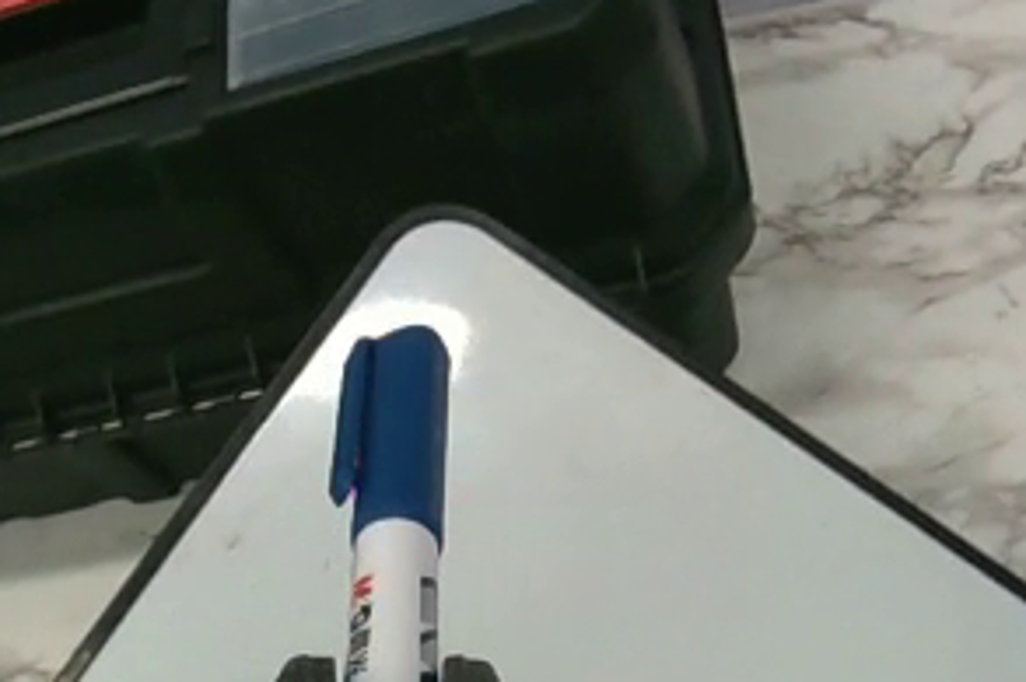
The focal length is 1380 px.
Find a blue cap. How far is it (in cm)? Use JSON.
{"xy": [397, 400], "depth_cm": 17.4}
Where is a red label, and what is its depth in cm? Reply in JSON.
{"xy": [33, 1], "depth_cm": 44.8}
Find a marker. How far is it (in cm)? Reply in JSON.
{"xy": [386, 512], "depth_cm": 16.0}
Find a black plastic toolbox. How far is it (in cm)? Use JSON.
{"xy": [138, 127], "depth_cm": 40.8}
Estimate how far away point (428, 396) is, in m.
0.18
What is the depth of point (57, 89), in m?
0.43
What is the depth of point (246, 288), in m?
0.45
